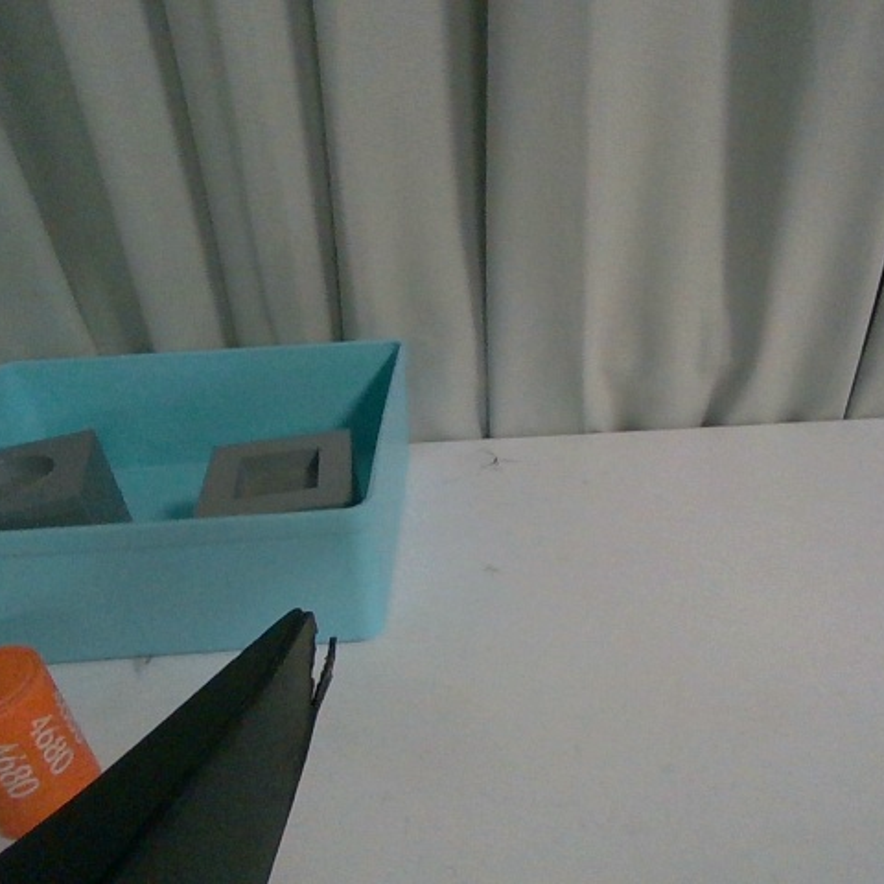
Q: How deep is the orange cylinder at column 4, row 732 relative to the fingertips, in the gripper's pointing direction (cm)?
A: 13
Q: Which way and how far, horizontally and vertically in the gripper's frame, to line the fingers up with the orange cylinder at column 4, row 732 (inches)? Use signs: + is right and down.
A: (-9, 7)
